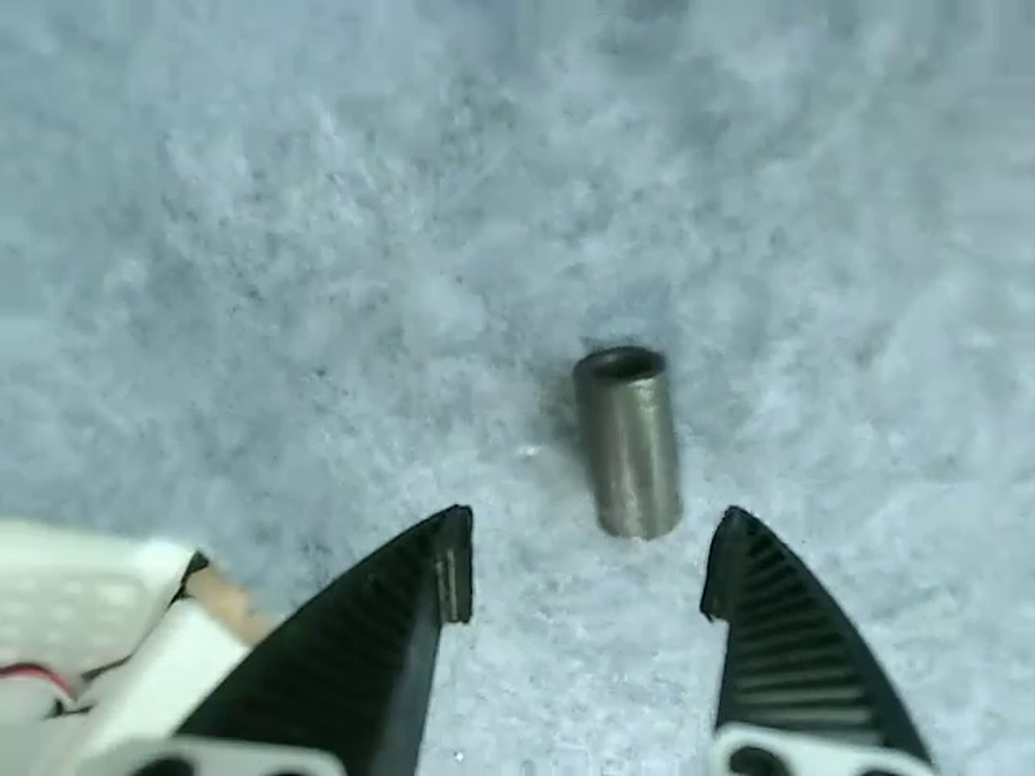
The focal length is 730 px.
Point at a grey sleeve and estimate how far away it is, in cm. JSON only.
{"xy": [629, 438], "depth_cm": 13.5}
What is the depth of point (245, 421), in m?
0.155
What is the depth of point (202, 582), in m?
0.168
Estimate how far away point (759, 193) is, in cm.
12.7
